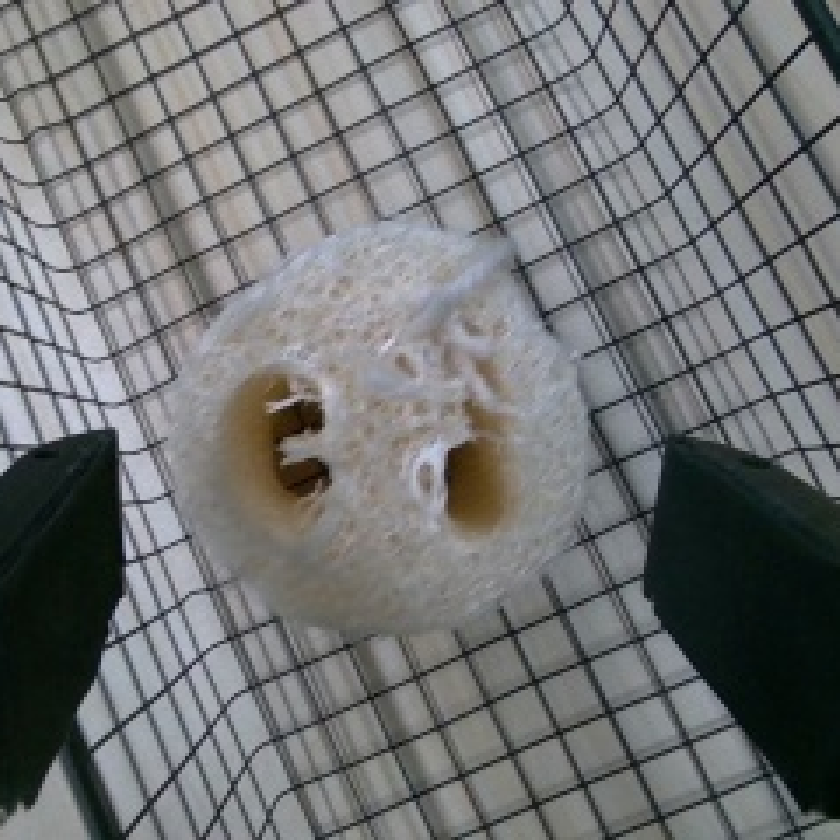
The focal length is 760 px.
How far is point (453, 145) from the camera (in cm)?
19.3
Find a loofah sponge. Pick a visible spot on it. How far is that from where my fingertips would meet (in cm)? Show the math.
Where the fingertips would meet: pixel (370, 464), depth: about 11.2 cm
Loofah sponge: pixel (376, 446), depth: about 11.0 cm
Forward = object depth - fingertip depth = 11.0 - 11.2 = -0.2 cm
Right of the fingertips: about 0.1 cm
Down from the fingertips: about -0.3 cm
Total distance = sqrt(forward^2 + right^2 + down^2) = sqrt((-0.2)^2 + 0.1^2 + (-0.3)^2) = 0.4 cm
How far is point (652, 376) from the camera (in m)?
0.183
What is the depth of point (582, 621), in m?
0.181
